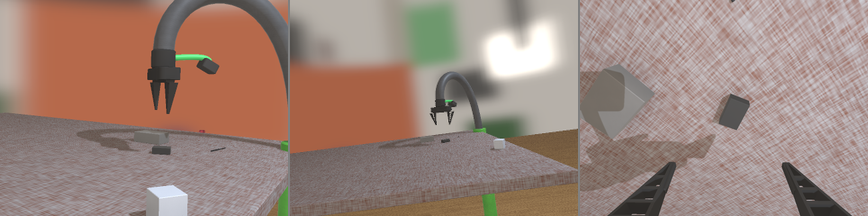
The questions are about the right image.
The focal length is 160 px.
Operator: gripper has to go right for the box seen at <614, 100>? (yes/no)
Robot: No.
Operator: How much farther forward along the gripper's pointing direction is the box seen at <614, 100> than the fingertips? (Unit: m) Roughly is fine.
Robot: ~0.07 metres.
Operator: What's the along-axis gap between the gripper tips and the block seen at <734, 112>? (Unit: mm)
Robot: ~84 millimetres.
